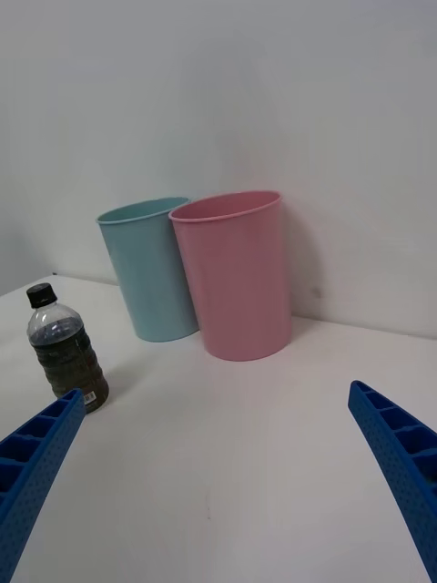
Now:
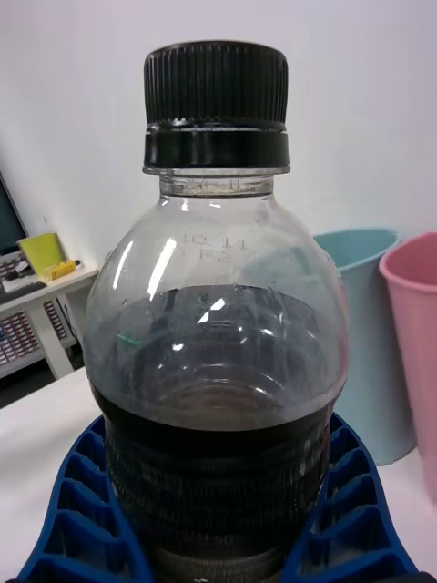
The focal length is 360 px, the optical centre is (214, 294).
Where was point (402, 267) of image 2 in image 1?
[186, 216]
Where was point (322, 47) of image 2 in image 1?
[149, 78]
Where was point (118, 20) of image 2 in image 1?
out of view
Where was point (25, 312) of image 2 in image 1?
out of view
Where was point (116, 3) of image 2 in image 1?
out of view
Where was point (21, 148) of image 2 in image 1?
out of view
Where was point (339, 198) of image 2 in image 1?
[164, 176]
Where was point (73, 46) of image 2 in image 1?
out of view
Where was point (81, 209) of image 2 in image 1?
out of view
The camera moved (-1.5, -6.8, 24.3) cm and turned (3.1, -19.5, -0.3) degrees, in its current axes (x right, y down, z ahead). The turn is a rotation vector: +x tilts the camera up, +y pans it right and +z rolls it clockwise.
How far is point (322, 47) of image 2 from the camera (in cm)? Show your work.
In image 1: (149, 78)
Lens distortion: small
With the camera's turn undone = (149, 78) rotated by (-3.1, 19.5, 0.3) degrees = (274, 104)
Disparity in y = 104 - 47 = 57 px
Pixels from centre = 104 - 294 = -190 px
Depth = (focal length * move down - pixels from centre * move ahead) / disparity = (360 * (-6.8) - (-190) * 24.3) / 57 = (-2448 - (-4617)) / 57 = 2169 / 57 = 38.1 cm
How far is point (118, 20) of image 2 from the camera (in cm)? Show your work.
In image 1: out of view, so can't triangulate
Depth ~ 68.6 cm
